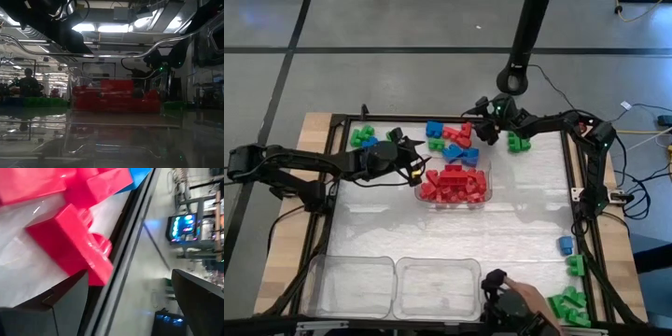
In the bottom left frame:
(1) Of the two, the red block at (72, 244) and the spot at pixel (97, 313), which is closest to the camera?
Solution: red block at (72, 244)
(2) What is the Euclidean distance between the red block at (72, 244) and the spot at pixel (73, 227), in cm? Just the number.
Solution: 1.2
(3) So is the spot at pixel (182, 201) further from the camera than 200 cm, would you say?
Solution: Yes.
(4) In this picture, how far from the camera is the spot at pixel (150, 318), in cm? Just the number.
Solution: 229.4
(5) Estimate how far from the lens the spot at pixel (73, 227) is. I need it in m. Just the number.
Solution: 0.104
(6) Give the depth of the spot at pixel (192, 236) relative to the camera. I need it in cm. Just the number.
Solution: 290.8
